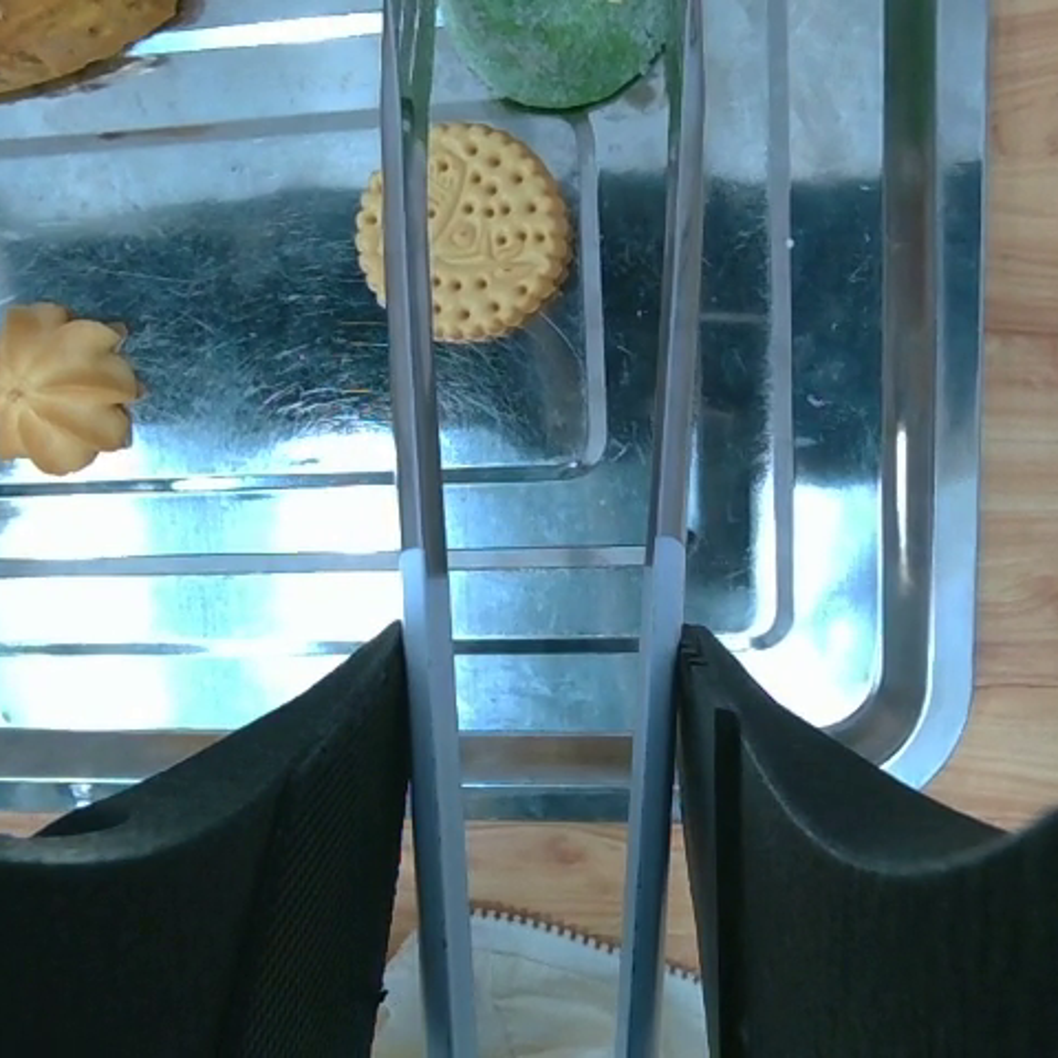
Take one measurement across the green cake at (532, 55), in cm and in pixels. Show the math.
Physical size ≈ 4.6 cm
Edges: (459, 55), (657, 55)
Size in pixels = 657 - 459 = 198 px
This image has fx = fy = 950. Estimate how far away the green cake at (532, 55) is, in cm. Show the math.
Distance from the camera = focal length · physical size / size in pixels = 950 · 4.6 / 198 = 22.1 cm
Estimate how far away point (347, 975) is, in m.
0.104
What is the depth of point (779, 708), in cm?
10.7
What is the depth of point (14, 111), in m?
0.235
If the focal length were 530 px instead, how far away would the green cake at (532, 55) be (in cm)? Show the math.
Distance from the camera = focal length · physical size / size in pixels = 530 · 4.6 / 198 = 12.3 cm
